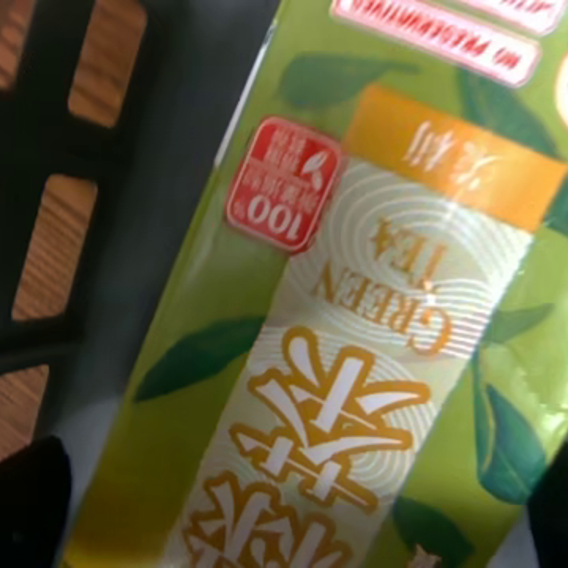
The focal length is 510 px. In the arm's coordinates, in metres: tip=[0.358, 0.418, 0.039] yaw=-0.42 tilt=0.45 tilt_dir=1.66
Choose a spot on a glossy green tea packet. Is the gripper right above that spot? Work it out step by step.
Glossy green tea packet: pixel (482, 144)
Going straight down, the gripper lands at: (287, 467)
Offset right in the picture ≈ 0.031 m
Offset up in the picture ≈ 0.055 m
Picture right, in the arm's axes = (cos(yaw), sin(yaw)) = (cos(-0.42), sin(-0.42)) = (0.913, -0.408)
Picture up, in the arm's axes = (-sin(yaw), cos(yaw)) = (0.408, 0.913)
Move = offset right × picture right + offset up × picture up = 0.031 × (0.913, -0.408) + 0.055 × (0.408, 0.913) = (0.051, 0.038) m
Target = tip + move = (0.358, 0.418) + (0.051, 0.038) = (0.409, 0.456) m
Distance to move = √(0.051² + 0.038²) = 0.064 m
Lined up (within 0.02 m)? 0.064 ≥ 0.02, so no
